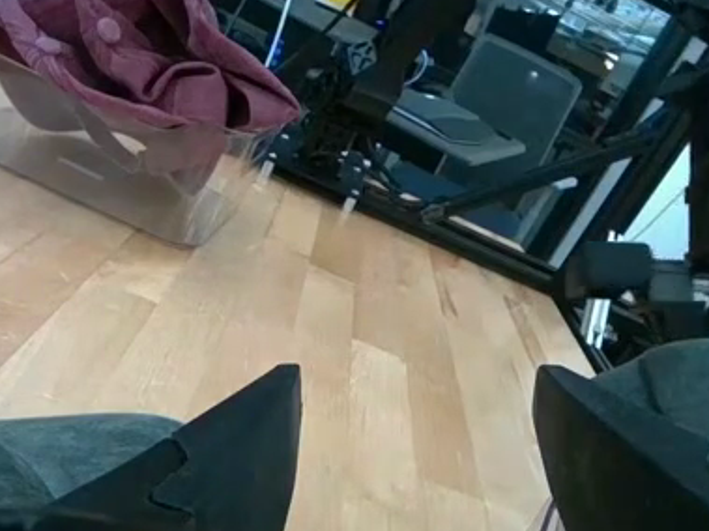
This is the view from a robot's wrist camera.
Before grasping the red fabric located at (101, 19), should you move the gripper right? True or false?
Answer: False
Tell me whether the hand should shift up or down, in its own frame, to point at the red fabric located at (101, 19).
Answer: up
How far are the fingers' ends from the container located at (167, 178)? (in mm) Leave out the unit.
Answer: 410
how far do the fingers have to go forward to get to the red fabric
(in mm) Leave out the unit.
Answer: 378
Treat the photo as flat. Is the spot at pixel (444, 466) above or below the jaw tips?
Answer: Below
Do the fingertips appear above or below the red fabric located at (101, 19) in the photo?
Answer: Below
